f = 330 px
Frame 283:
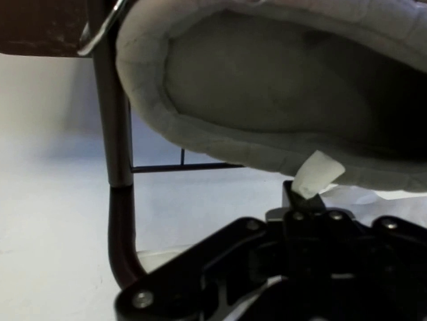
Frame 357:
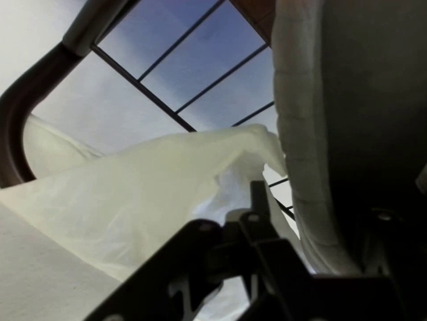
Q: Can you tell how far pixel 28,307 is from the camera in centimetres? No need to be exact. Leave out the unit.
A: 41
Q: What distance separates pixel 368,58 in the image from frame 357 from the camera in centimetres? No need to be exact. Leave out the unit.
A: 12
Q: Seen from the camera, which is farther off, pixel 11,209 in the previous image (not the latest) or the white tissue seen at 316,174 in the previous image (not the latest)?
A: pixel 11,209 in the previous image (not the latest)
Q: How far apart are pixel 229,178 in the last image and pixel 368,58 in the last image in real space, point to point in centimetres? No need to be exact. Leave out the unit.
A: 9
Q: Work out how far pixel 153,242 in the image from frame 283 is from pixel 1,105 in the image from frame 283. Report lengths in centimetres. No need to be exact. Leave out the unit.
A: 44
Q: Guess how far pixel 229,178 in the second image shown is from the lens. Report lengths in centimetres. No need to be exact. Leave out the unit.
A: 17
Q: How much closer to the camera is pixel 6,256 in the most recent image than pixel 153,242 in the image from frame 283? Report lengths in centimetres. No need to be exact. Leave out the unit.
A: 13
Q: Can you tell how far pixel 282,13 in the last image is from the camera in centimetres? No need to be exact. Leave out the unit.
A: 11
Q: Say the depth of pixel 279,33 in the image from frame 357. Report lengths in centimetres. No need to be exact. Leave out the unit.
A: 11
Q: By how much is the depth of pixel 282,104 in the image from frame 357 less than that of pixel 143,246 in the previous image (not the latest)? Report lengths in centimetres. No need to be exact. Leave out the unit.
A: 41
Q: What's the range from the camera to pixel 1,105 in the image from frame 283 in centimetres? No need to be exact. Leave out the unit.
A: 70
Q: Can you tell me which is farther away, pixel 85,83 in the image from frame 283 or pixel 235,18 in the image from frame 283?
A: pixel 85,83 in the image from frame 283
